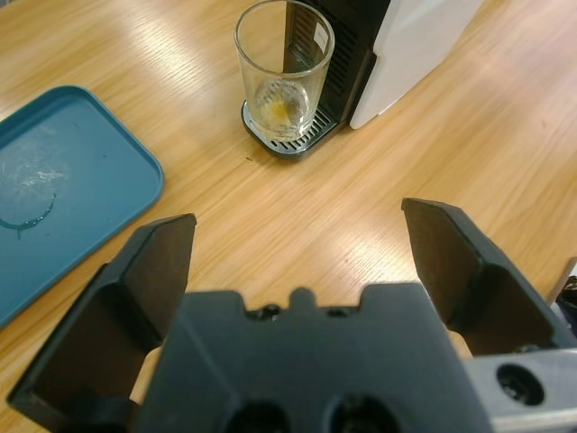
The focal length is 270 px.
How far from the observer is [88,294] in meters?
0.068

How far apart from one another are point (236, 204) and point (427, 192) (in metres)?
0.208

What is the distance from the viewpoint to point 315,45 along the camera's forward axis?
0.222m

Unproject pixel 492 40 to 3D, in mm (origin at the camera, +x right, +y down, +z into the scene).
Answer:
(283, -277, 373)

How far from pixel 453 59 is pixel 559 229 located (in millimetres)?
251

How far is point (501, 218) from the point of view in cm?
29.7

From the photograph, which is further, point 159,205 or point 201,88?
point 201,88

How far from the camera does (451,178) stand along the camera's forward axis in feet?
0.999

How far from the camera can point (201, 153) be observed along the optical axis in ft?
0.920

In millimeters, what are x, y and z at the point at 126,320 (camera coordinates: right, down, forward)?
(-48, 25, 77)

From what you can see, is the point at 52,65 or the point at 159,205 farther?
the point at 52,65

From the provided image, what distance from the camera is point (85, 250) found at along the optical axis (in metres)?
0.233

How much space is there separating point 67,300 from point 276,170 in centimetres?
22.6

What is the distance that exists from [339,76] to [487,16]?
1.125 feet

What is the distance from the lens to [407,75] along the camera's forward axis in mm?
278

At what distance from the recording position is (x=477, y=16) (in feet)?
1.257

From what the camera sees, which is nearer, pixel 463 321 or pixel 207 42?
pixel 463 321
